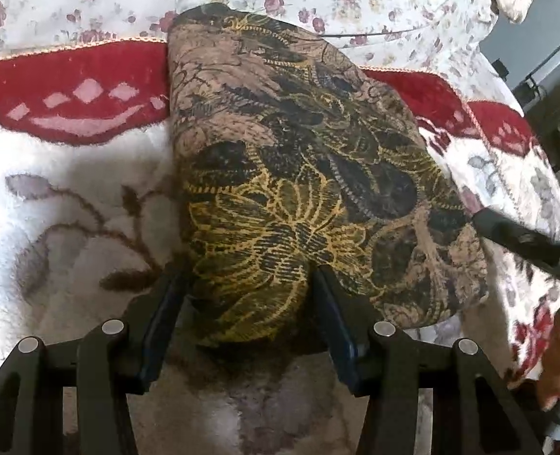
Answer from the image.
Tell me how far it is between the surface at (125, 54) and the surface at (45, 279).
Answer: about 8.1 in
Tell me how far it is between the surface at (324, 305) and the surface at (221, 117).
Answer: about 4.0 in
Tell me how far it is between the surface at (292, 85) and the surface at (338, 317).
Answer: about 6.2 in
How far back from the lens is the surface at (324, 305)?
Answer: about 3.9 in
